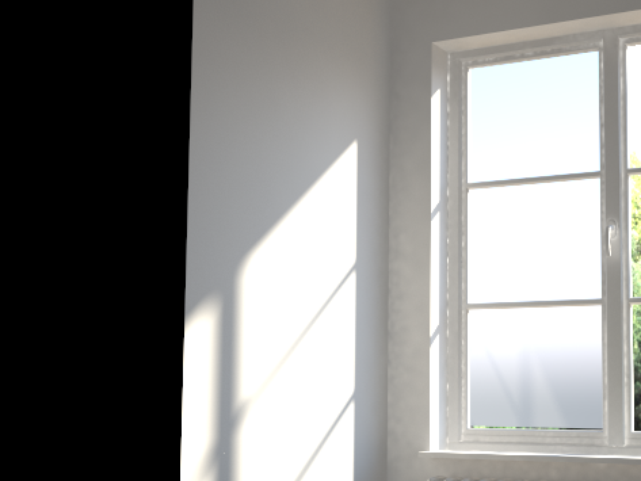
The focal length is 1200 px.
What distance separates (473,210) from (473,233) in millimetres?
90

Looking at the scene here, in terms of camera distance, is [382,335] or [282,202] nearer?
[282,202]

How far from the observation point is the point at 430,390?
439 cm

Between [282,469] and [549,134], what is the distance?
1.63m

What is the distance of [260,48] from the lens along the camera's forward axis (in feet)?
12.7

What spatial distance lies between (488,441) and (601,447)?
0.43m

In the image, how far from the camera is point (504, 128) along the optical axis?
4.58 m

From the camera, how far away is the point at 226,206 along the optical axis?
3.65 m

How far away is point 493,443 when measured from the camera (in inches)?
173

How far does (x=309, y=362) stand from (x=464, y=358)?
78cm

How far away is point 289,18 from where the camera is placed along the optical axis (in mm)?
4033

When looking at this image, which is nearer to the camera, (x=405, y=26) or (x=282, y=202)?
(x=282, y=202)

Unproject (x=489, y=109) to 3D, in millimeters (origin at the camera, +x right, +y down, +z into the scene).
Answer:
(652, -504, 4626)

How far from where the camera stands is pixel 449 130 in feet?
15.3

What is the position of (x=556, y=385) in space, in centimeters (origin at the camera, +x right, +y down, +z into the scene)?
(86, 53, 435)

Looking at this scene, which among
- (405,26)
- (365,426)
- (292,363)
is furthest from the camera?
(405,26)

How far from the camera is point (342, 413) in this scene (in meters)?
4.18

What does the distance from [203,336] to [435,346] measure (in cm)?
122

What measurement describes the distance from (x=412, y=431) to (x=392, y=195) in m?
0.89

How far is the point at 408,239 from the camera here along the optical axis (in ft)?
14.8

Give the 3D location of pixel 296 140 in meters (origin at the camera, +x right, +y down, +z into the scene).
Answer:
(-0.08, -0.33, 4.02)

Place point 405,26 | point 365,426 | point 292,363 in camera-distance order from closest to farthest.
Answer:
point 292,363 → point 365,426 → point 405,26
